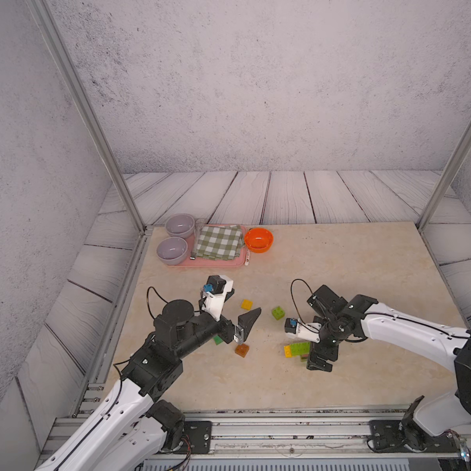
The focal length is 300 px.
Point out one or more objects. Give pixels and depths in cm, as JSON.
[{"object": "pink tray", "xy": [192, 260], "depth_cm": 111.4}, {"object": "green checkered cloth", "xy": [224, 242], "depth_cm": 116.6}, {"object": "orange bowl", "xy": [260, 240], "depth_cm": 114.4}]
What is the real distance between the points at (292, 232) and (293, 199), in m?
0.136
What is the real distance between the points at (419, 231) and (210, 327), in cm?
102.1
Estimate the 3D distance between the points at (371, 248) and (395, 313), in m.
0.634
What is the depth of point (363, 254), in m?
1.142
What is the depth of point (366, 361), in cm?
87.7
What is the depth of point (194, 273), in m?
1.094
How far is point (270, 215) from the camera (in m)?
1.236
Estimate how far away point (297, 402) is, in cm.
79.9
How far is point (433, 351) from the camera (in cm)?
49.0
